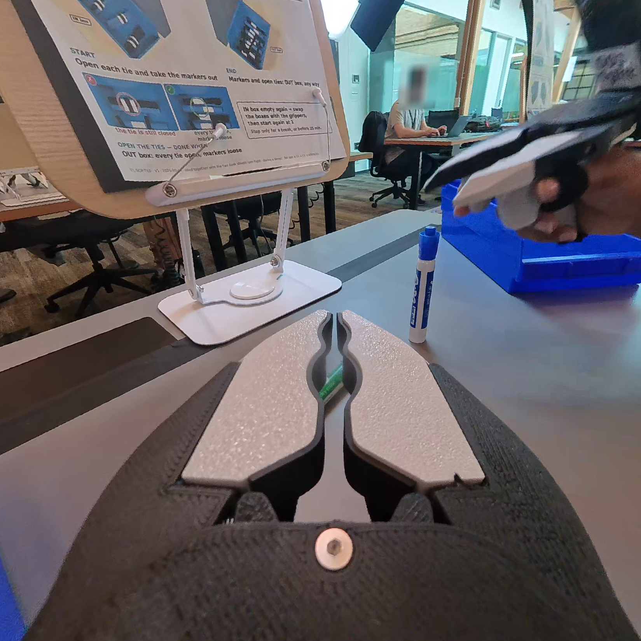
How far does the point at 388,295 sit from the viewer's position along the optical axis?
435 millimetres

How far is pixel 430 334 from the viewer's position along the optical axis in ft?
1.144

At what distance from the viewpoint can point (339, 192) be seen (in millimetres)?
5014

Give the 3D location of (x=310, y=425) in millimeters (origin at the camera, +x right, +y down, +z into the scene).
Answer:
(-2, 26, 75)

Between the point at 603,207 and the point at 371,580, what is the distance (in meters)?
0.355

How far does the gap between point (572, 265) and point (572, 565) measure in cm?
44.1

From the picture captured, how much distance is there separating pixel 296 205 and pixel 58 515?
444.3 cm

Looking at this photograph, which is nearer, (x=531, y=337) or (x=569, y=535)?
(x=569, y=535)

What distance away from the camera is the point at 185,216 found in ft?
1.135

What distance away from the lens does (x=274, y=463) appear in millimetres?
66

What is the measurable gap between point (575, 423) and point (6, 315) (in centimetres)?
289.2

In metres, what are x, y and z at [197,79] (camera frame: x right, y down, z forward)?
(-0.113, -0.225, 0.313)

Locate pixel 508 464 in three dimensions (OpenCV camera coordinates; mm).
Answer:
(41, 31, 64)

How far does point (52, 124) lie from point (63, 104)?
0.018 metres

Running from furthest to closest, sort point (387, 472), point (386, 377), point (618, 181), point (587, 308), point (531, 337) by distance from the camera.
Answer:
point (587, 308) → point (531, 337) → point (618, 181) → point (386, 377) → point (387, 472)

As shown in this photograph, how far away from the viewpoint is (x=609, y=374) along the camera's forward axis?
0.897 ft

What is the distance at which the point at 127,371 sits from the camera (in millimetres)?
331

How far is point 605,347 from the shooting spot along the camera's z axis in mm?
306

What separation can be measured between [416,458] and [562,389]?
27.9 cm

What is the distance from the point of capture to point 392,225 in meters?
0.729

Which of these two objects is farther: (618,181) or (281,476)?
(618,181)

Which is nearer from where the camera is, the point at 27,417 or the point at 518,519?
the point at 518,519

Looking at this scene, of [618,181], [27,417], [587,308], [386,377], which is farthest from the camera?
[587,308]
